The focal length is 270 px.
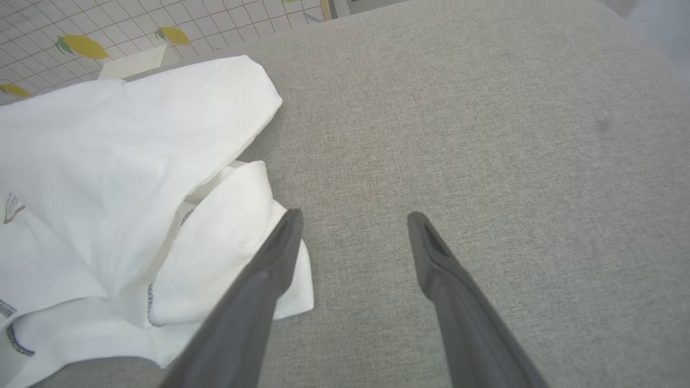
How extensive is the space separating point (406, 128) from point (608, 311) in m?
0.17

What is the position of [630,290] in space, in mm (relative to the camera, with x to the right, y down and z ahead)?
(163, 55, 144)

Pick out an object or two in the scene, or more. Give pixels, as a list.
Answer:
- sleeve (227, 237)

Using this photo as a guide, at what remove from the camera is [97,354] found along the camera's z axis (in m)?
0.17

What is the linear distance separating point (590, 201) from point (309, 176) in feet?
0.61

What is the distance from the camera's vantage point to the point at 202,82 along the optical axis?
227mm

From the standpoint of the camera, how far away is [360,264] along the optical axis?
6.55 inches

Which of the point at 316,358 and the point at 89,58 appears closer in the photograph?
the point at 316,358

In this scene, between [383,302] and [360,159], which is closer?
[383,302]

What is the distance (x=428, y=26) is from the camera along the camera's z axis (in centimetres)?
26.3

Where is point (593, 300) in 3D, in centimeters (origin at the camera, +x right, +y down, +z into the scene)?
(14.0, 6.0, 14.4)

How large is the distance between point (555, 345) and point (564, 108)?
168 millimetres

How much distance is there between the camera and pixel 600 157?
0.18 metres

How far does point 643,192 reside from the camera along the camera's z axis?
0.545 ft

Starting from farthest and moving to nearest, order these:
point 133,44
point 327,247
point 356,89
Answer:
point 133,44
point 356,89
point 327,247

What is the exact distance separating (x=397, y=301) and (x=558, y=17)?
0.31 m

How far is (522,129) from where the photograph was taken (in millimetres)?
193

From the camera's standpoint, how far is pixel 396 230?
0.17m
